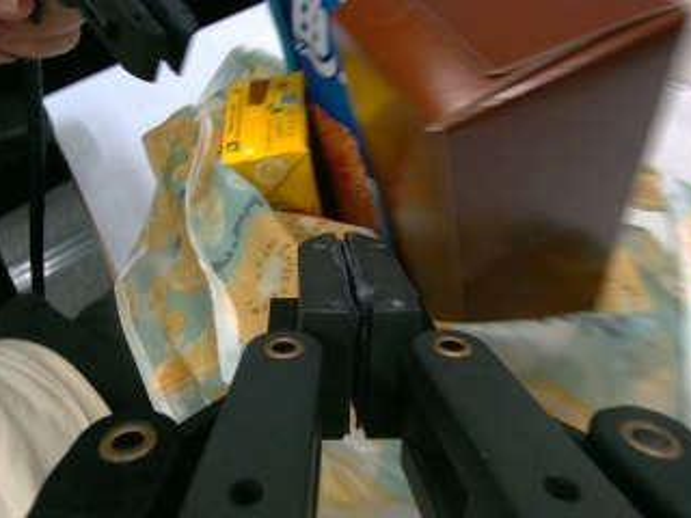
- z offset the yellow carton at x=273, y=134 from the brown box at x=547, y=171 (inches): 4.2
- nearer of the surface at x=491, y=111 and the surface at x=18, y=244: surface at x=491, y=111
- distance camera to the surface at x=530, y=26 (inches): 3.5
